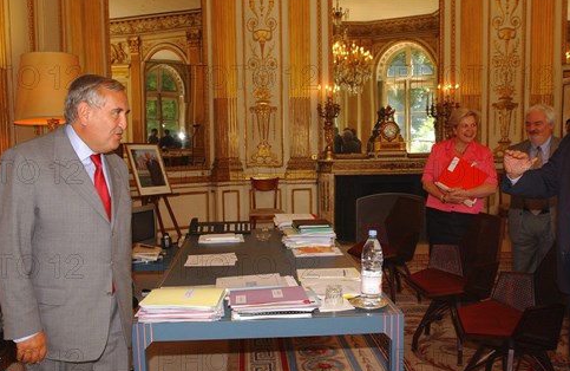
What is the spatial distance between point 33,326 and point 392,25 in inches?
287

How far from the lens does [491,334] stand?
274cm

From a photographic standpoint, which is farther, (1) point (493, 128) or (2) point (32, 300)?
(1) point (493, 128)

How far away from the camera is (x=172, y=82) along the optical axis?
26.2ft

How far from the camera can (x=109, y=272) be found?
1.96m

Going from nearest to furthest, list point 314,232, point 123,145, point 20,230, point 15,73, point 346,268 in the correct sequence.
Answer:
point 20,230 → point 346,268 → point 314,232 → point 15,73 → point 123,145

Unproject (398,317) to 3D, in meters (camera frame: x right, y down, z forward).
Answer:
(0.42, 0.49, 1.99)

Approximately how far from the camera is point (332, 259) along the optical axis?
2.93 metres

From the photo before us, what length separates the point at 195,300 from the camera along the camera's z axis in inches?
79.3

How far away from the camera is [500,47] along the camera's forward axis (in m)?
7.73

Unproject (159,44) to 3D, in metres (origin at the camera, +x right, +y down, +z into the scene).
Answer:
(-1.86, -2.09, 7.95)

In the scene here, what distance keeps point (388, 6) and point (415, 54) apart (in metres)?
0.83

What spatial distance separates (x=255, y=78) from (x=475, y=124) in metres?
4.32

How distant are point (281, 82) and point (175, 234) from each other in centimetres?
267

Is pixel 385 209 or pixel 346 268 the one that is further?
pixel 385 209

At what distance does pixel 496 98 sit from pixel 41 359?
24.4 feet

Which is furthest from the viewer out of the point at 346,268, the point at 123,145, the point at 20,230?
the point at 123,145

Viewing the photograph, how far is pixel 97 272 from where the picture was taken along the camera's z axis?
193 centimetres

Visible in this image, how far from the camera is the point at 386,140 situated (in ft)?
26.1

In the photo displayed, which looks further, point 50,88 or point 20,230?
point 50,88

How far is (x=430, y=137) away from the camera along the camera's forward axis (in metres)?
8.18

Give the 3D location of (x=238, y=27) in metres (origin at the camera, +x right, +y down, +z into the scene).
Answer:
(-0.66, -2.27, 7.74)

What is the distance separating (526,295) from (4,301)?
2668 mm
